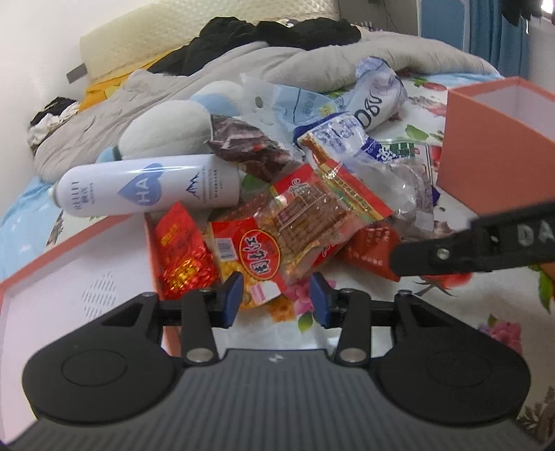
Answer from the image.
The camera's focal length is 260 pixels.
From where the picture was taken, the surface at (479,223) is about 91 millimeters away.
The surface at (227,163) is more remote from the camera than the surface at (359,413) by 213 millimeters.
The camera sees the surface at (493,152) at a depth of 175 millimeters.
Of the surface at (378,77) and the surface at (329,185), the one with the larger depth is the surface at (378,77).
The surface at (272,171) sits 267 millimeters from the camera.
